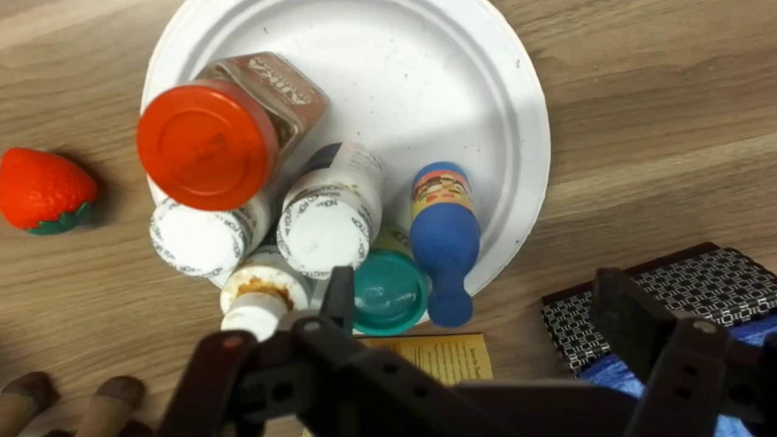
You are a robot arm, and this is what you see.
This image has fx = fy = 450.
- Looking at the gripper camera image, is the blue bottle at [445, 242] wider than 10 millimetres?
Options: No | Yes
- Yes
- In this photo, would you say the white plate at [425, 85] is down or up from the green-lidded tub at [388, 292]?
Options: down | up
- up
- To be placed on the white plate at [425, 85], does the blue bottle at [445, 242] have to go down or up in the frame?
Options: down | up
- up
